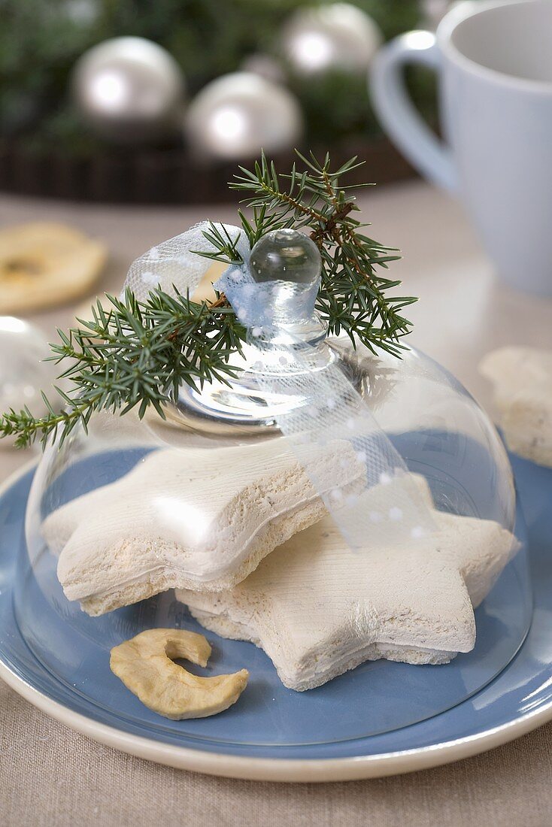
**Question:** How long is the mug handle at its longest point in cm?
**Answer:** 7.7cm

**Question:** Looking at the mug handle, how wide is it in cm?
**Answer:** 3.7cm

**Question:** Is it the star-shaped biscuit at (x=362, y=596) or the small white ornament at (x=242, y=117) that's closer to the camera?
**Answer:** the star-shaped biscuit

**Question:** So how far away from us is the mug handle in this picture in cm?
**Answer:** 75.3cm

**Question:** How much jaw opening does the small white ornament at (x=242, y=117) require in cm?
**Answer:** 5.8cm

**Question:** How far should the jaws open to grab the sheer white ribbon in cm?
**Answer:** 2.4cm

